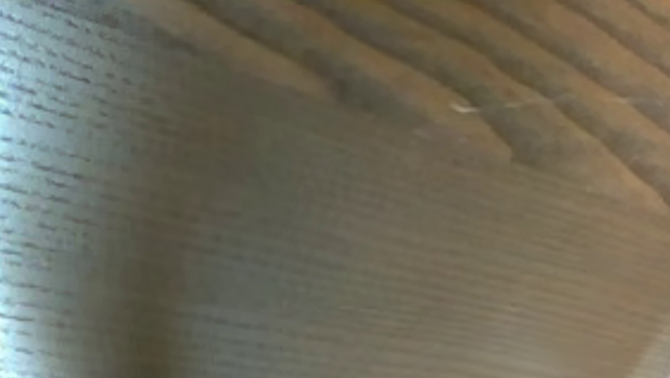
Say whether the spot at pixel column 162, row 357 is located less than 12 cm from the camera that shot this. no
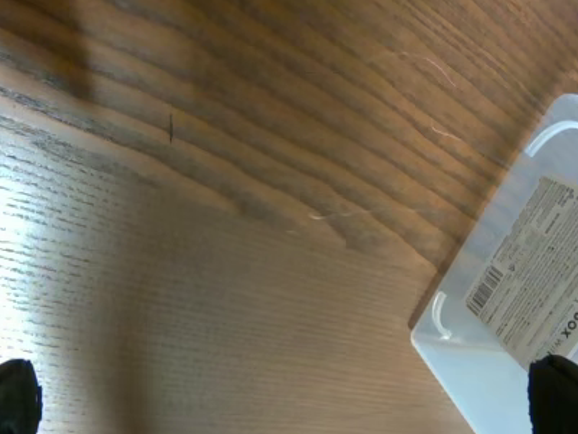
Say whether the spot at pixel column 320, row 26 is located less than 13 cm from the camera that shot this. no
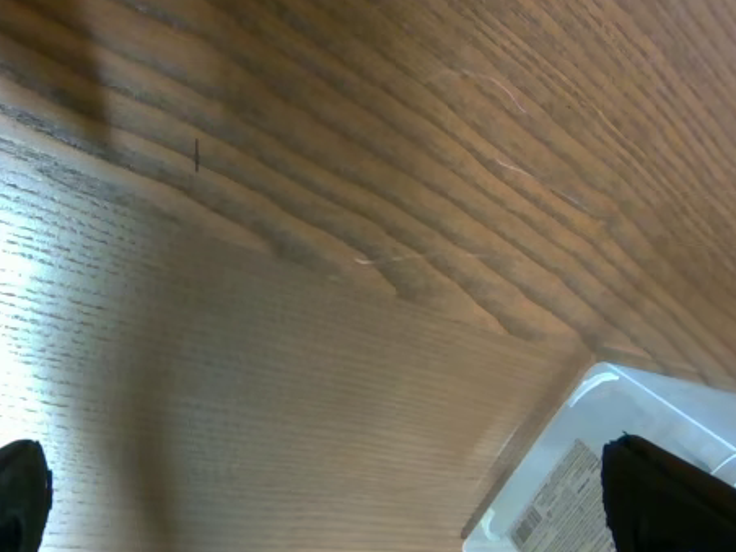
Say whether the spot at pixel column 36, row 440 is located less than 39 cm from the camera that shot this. yes
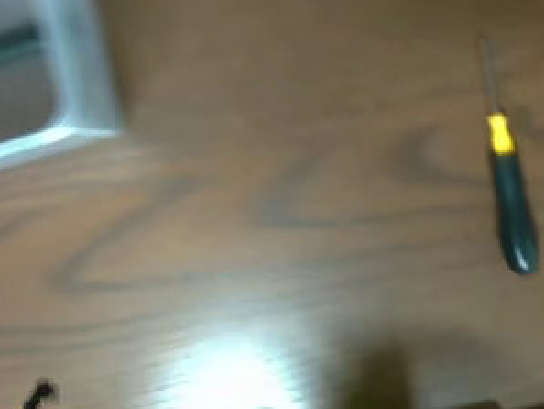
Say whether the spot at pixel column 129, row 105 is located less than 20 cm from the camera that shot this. no
